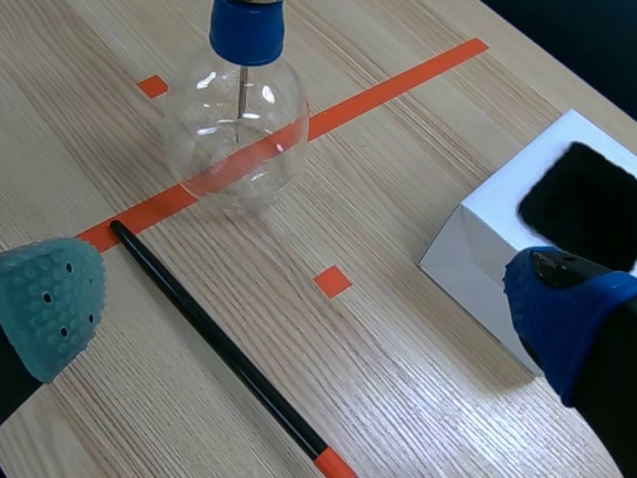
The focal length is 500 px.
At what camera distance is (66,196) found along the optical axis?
337 mm

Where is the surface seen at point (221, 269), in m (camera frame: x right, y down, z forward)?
(-0.063, 0.020, 0.329)

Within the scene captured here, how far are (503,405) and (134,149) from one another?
12.26 inches

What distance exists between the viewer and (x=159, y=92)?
0.400m

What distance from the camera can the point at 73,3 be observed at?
43.7 centimetres

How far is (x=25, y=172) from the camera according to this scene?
34.2cm

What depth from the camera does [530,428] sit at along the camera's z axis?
304 mm

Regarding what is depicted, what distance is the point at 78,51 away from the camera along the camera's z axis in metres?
0.408

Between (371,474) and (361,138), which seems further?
(361,138)

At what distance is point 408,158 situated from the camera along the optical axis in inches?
16.11

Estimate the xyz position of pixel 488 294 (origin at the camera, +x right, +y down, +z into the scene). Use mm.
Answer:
(111, 36, 315)

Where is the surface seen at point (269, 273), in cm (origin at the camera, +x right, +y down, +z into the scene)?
(-3.2, 2.3, 33.2)

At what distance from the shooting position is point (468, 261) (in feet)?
1.025

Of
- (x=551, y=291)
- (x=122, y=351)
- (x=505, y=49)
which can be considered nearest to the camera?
(x=551, y=291)

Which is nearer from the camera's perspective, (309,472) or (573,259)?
(573,259)

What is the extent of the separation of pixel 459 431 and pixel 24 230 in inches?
11.80

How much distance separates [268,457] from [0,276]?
0.726 ft

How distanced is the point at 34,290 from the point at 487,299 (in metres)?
0.281

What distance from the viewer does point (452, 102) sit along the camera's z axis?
0.456 metres

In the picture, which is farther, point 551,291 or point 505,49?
point 505,49

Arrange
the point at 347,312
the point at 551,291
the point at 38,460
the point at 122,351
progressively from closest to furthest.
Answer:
the point at 551,291
the point at 38,460
the point at 122,351
the point at 347,312

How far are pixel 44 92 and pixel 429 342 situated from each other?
1.097 ft

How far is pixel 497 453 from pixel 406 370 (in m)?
0.074
